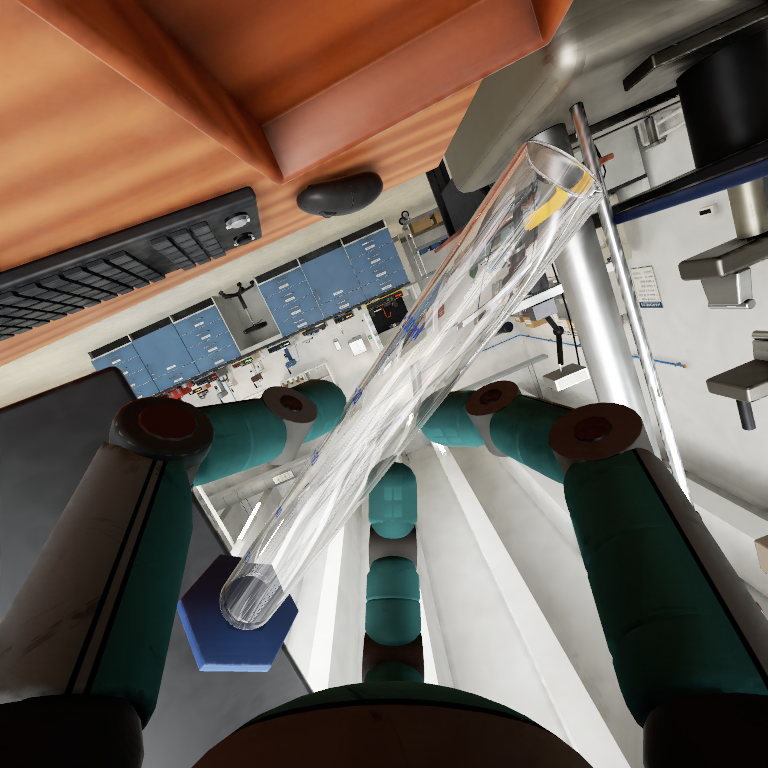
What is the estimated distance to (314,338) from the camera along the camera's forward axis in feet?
24.691

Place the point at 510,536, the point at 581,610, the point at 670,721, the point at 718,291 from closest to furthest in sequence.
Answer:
the point at 670,721 < the point at 718,291 < the point at 581,610 < the point at 510,536

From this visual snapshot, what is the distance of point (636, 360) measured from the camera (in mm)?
4432

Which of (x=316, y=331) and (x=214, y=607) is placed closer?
(x=214, y=607)

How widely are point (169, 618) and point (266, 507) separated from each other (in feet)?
26.073

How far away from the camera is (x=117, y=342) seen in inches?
193.01

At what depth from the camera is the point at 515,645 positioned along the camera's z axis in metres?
3.318

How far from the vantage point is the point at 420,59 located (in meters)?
0.239

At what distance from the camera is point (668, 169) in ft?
9.910

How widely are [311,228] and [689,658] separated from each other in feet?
13.240

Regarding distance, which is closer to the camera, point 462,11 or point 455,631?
point 462,11

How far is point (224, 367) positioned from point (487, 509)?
425.7 cm

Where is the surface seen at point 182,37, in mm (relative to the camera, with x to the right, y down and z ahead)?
(-89, -154, 167)

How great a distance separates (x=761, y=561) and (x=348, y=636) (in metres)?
3.983

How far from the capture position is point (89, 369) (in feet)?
20.787

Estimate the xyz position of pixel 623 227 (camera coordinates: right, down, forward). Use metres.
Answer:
(2.251, -1.471, 3.533)

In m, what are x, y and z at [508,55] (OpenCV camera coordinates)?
(0.078, -0.205, 0.235)

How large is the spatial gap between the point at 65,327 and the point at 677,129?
394.3 centimetres

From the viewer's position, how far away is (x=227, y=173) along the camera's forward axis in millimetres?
318

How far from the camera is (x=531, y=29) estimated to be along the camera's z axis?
23.0cm

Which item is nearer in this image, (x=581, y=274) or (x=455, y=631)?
(x=581, y=274)

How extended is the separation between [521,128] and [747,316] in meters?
3.568

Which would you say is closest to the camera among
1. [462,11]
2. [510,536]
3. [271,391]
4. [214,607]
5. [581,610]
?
[271,391]
